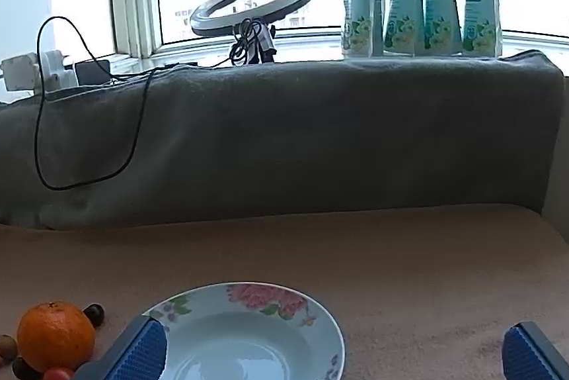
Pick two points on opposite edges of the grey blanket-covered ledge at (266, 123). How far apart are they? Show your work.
Actual span ≈ 17.3 cm
Endpoints: (264, 65), (270, 215)
Apparent span = √((270 - 264)² + (215 - 65)²) = 150 px
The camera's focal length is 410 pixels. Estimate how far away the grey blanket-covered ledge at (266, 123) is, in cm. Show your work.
Depth = focal length × actual span / apparent span = 410 × 17.3 / 150 = 47.3 cm
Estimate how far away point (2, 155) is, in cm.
44.6
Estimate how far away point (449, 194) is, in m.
0.483
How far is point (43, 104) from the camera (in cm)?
40.5
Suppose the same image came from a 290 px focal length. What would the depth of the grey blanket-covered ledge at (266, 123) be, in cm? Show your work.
Depth = focal length × actual span / apparent span = 290 × 17.3 / 150 = 33.4 cm
